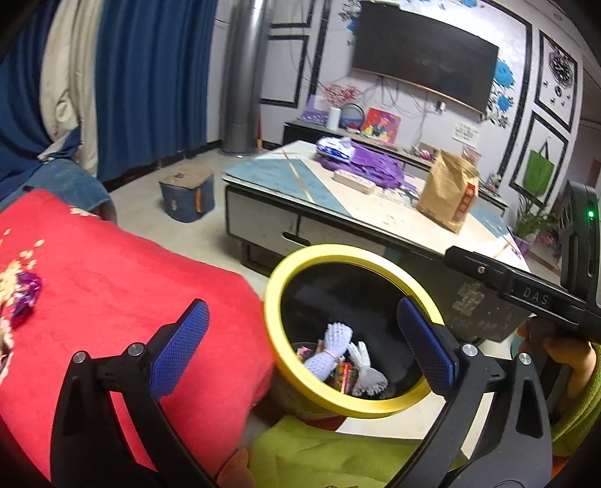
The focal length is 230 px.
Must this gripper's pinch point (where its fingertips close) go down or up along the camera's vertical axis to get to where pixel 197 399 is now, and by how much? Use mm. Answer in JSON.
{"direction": "down", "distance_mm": 81}

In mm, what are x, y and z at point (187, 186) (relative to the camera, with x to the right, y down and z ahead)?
(-582, -274, 1076)

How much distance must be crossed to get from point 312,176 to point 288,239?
25.4cm

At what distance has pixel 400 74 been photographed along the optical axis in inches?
55.62

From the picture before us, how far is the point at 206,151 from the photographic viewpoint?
2160 millimetres

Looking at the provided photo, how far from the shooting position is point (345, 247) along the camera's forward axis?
0.378 metres

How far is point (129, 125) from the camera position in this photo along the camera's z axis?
1.220m

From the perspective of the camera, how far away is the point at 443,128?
153.5 centimetres

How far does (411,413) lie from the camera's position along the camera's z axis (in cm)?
53.3

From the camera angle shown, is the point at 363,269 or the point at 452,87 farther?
the point at 452,87

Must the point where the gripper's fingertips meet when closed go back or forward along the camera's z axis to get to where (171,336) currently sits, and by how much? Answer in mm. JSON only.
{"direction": "back", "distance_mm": 57}

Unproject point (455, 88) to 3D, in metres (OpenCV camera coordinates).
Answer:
(1.257, -1.224, 1.257)

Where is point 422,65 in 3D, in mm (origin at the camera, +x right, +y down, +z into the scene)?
(996, -1415, 1280)

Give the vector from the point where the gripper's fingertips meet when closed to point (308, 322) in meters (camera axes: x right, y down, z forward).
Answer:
(0.018, 0.134, 0.315)

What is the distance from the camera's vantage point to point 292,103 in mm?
2018

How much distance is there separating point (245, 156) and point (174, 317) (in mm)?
2224

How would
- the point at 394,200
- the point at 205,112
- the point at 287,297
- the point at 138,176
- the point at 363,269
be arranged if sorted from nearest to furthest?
1. the point at 287,297
2. the point at 363,269
3. the point at 394,200
4. the point at 138,176
5. the point at 205,112

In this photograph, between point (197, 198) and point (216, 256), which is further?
point (197, 198)

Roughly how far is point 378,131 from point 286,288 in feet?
6.211

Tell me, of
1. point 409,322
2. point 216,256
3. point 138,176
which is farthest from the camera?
point 138,176

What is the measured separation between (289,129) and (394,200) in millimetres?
1289

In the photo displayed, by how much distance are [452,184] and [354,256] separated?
522 millimetres

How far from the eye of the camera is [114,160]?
49.24 inches

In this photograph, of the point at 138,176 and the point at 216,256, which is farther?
the point at 138,176

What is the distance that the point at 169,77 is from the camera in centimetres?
130.4

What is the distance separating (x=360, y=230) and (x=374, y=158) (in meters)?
0.506

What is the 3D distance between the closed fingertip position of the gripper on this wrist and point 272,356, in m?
0.111
